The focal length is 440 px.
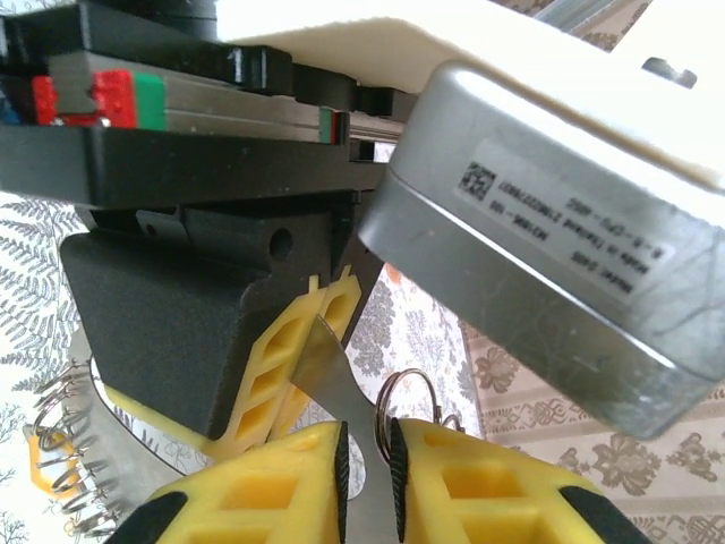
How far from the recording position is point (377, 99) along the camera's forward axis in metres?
0.099

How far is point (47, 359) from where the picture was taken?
10.97 inches

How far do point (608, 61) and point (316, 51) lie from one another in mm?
42

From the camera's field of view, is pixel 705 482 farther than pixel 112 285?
Yes

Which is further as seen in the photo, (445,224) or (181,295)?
(181,295)

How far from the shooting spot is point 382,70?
0.077m

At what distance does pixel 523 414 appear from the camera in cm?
61.3

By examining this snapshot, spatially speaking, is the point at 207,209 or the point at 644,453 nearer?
the point at 207,209

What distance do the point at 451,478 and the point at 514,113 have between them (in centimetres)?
5.6

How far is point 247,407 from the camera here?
0.310ft

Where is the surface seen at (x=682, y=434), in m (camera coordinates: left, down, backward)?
(-0.354, 0.182, -0.489)

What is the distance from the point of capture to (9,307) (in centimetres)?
27.5

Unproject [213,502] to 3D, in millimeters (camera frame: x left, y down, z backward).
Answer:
(22, 33, -62)

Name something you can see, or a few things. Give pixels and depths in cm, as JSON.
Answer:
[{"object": "flat grey metal strip", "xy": [323, 363], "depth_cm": 10.3}]

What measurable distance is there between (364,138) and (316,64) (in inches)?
1.11

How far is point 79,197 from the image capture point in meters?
0.049

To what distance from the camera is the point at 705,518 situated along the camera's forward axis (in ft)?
1.508

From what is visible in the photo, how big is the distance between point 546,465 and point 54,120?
85 millimetres
